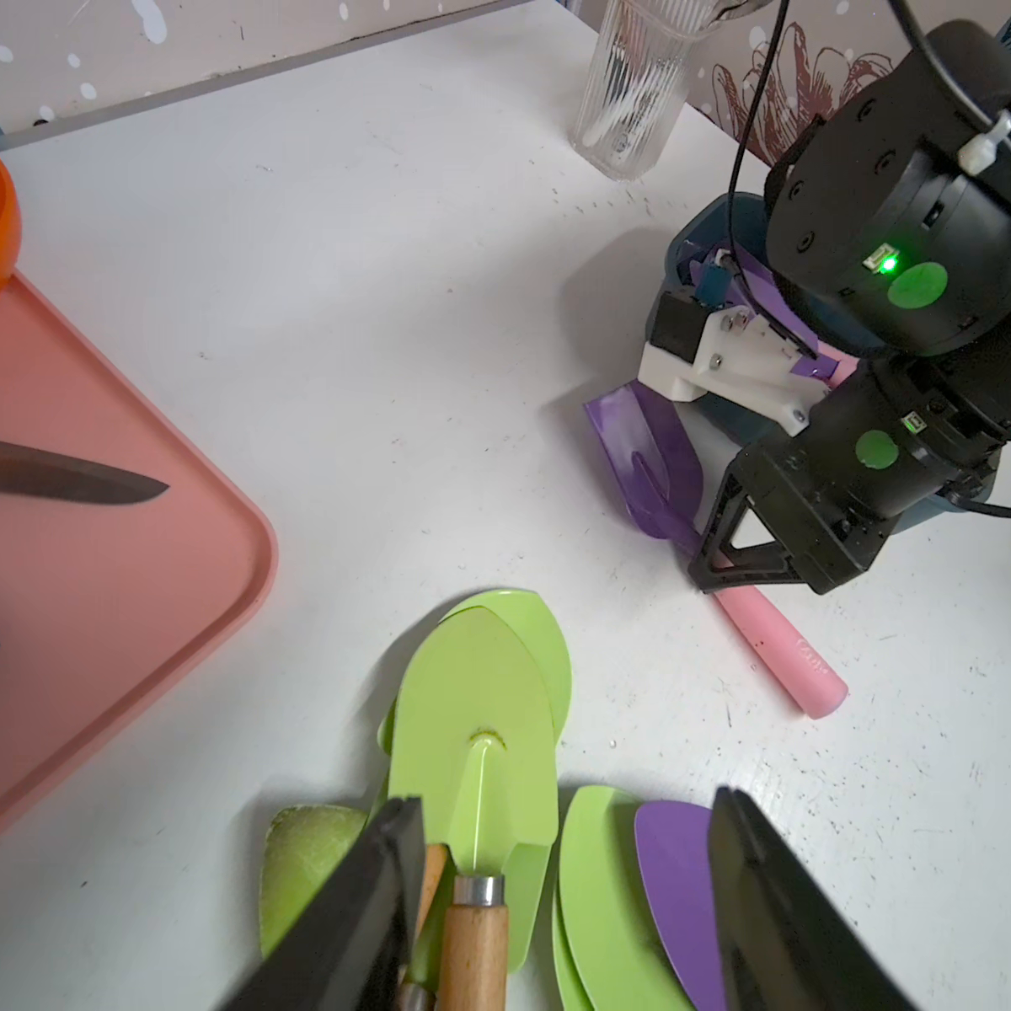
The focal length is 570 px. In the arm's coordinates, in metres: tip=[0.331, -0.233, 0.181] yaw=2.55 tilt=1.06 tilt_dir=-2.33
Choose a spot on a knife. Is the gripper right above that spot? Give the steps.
Knife: at (19, 472)
Spot straight below the gripper: (459, 850)
Error right in the picture: about -0.197 m
Error up in the picture: about 0.129 m
Picture right, in the arm's axes = (cos(yaw), sin(yaw)) = (cos(2.55), sin(2.55)) = (-0.830, 0.558)
Picture up, in the arm's axes = (-sin(yaw), cos(yaw)) = (-0.558, -0.830)
Move = error right * picture right + error up * picture up = -0.197 * (-0.830, 0.558) + 0.129 * (-0.558, -0.830) = (0.092, -0.217) m
Goal = tip + move = (0.331, -0.233) + (0.092, -0.217) = (0.423, -0.450) m
Distance to move = sqrt(0.092^2 + (-0.217)^2) = 0.236 m
Lined up (within 0.02 m)? 0.236 >= 0.02, so no
